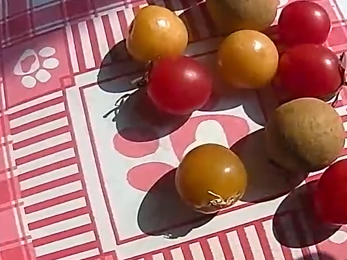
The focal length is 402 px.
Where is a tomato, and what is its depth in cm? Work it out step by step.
Pixel: (178, 83)
Edge pixels: (146, 87), (212, 83)
Apparent size = √((212 - 146)² + (87 - 83)²) = 66 px
Real size ≈ 2.3 cm
Distance from the camera = focal length × real size / apparent size = 402 × 2.3 / 66 = 14.0 cm
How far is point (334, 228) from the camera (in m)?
0.144
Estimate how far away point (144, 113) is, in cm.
14.7
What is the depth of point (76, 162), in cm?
14.3
